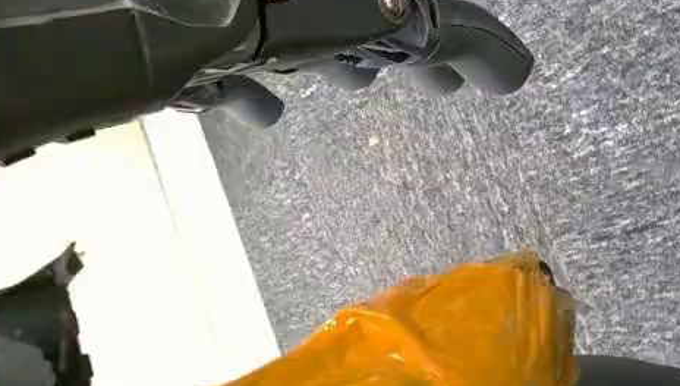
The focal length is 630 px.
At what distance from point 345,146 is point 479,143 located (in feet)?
0.62

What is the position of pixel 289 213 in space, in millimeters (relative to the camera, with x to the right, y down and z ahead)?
(-66, 29, 841)

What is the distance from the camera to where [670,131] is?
455mm

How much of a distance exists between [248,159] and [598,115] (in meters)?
0.51

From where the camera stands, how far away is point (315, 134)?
0.76m

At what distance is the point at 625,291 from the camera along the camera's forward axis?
19.99 inches

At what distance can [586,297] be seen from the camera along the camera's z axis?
21.09 inches

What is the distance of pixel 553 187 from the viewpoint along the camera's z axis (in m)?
0.54

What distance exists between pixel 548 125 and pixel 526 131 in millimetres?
21

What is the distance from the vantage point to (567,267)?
1.781ft

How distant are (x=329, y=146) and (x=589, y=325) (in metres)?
0.35

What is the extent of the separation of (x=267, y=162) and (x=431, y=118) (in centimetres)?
29.9

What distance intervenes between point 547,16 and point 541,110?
0.07 m

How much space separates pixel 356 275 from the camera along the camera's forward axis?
762 millimetres

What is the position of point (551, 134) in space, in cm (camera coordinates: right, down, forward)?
(17.7, -4.8, 52.7)

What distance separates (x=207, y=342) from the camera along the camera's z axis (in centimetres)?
85.8

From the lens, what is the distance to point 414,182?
65.9 cm

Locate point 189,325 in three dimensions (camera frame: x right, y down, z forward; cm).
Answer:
(-20.4, 18.0, 85.3)
